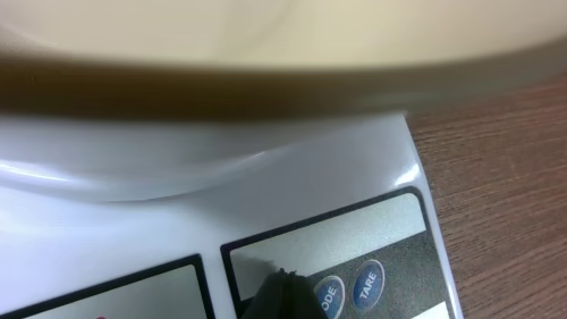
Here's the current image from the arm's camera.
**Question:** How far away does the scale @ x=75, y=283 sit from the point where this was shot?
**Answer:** 79 millimeters from the camera.

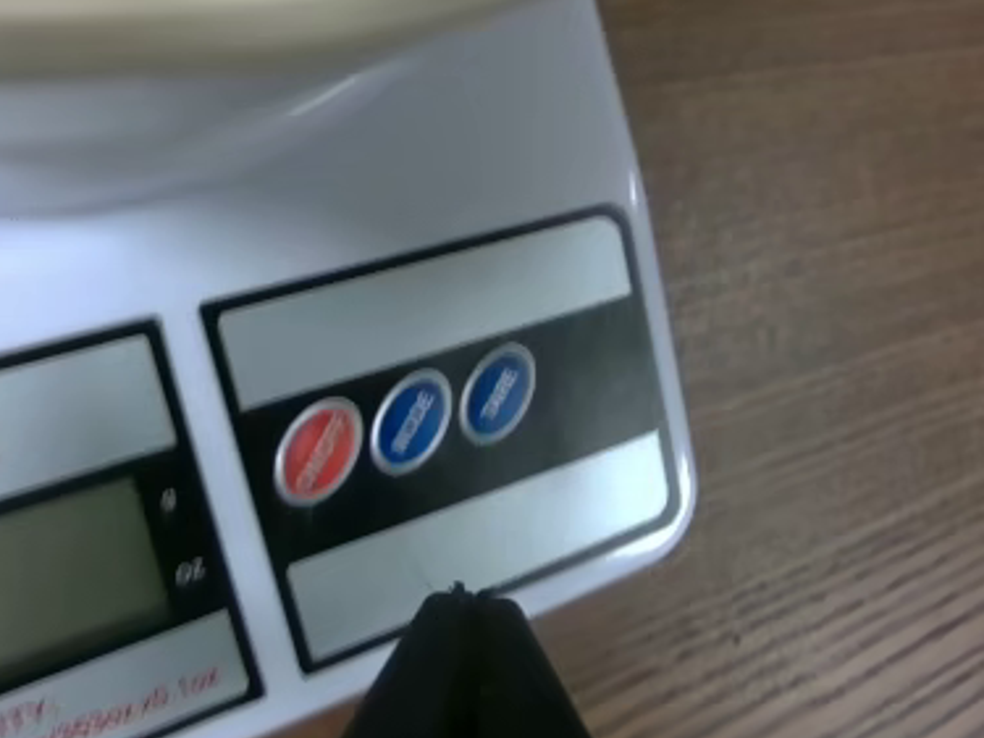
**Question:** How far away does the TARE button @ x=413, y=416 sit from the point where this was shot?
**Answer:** 125 millimeters from the camera.

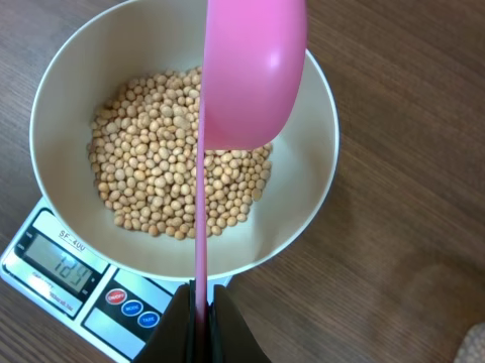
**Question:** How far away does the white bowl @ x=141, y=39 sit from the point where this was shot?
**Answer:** 214 millimeters from the camera.

